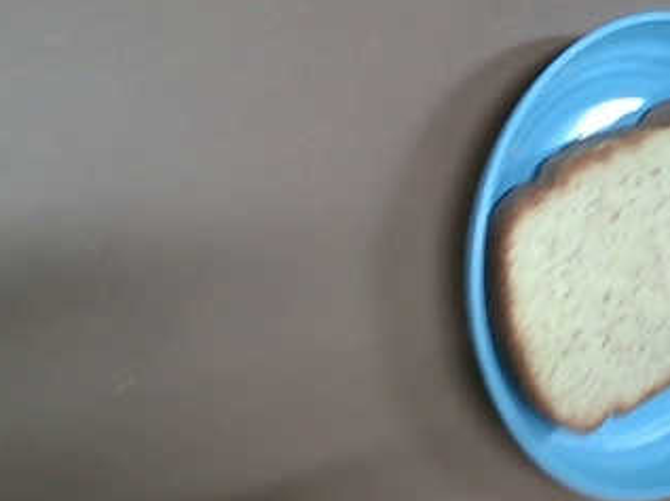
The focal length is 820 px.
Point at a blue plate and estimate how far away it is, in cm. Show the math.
Location: (658, 449)
Edges: (646, 15), (646, 499)
Apparent size = 499 - 15 = 484 px
Physical size: about 19.7 cm
Depth = focal length * physical size / apparent size = 820 * 19.7 / 484 = 33.4 cm
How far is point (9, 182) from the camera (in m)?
0.23
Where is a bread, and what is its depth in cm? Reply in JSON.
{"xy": [630, 267], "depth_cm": 32.6}
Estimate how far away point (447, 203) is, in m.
0.31
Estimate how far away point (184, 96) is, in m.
0.25
